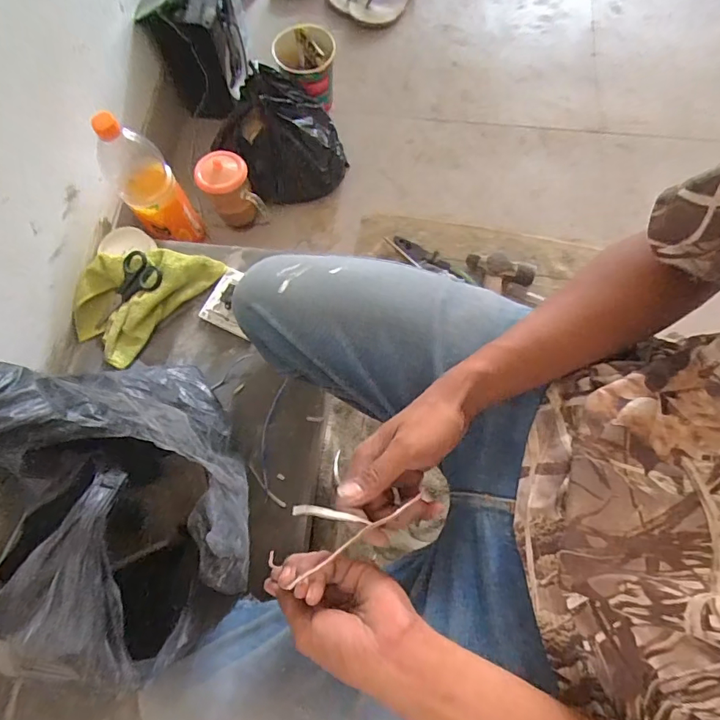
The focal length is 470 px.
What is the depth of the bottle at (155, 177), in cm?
70.2
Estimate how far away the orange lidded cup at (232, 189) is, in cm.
76.8
